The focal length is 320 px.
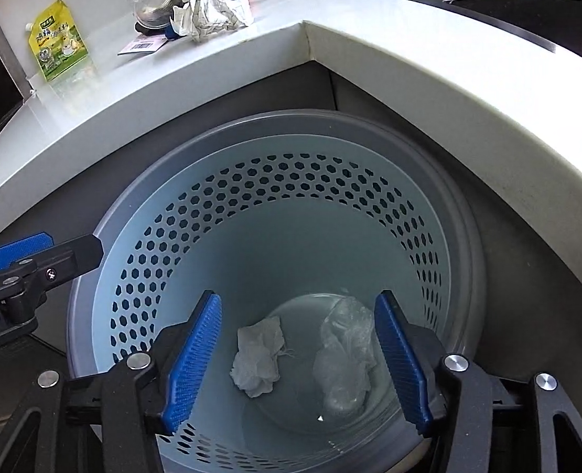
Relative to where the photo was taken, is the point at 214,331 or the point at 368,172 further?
the point at 368,172

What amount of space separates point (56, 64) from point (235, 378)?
757 mm

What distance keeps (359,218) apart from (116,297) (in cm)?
21.7

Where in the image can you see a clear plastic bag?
(345, 360)

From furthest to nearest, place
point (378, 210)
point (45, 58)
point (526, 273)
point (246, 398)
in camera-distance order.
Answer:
point (45, 58), point (246, 398), point (378, 210), point (526, 273)

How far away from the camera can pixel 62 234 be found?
25.7 cm

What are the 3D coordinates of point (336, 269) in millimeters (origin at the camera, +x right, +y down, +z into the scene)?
(51, 36, 355)

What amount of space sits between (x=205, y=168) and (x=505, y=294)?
244 mm

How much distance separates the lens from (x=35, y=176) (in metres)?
0.21

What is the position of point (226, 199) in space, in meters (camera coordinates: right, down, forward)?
(-0.060, -0.035, 0.298)

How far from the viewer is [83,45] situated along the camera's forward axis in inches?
20.99

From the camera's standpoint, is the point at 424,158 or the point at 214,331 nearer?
the point at 214,331

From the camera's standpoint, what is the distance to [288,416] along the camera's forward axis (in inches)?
12.56

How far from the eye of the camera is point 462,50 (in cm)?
13.0

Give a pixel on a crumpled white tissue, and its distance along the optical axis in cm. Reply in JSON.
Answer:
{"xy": [258, 357], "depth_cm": 36.6}

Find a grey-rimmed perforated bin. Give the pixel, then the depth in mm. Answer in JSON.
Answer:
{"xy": [274, 118], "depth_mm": 243}

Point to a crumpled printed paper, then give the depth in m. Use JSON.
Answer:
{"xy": [212, 13], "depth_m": 0.217}

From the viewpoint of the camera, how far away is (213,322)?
0.11m

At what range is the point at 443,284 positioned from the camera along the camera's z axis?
0.538 feet

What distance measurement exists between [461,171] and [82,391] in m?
0.20

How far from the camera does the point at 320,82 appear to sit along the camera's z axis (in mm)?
263
